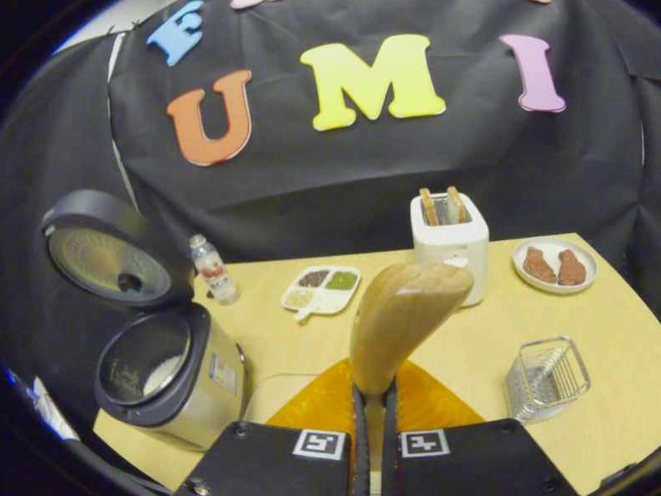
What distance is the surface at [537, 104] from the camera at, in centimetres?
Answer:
I'd estimate 48.0 centimetres.
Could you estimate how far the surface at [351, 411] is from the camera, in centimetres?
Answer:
It's roughly 8.4 centimetres from the lens.
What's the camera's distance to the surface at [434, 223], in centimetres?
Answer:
I'd estimate 44.2 centimetres.
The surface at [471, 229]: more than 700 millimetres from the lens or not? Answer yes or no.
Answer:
no
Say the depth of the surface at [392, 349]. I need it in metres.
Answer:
About 0.086 metres.
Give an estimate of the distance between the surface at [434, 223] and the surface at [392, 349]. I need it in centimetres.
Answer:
It's about 40.1 centimetres.
